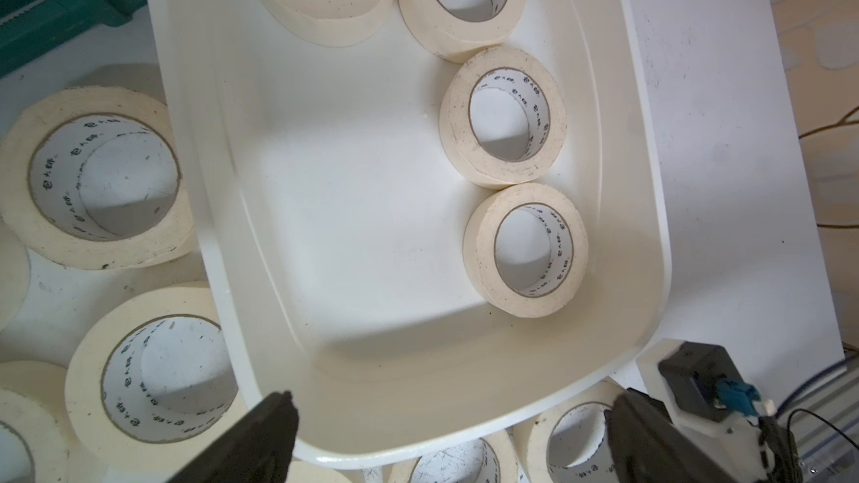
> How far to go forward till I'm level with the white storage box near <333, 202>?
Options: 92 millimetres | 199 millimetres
199 millimetres
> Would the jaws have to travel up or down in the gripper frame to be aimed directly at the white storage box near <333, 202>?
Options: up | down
down
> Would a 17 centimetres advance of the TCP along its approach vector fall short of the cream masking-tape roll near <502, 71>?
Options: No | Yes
Yes
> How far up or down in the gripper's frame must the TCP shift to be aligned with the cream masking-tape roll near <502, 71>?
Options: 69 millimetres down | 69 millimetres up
69 millimetres up
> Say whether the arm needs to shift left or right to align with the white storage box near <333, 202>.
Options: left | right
left
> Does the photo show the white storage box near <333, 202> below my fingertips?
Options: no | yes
no
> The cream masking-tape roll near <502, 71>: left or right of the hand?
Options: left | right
right
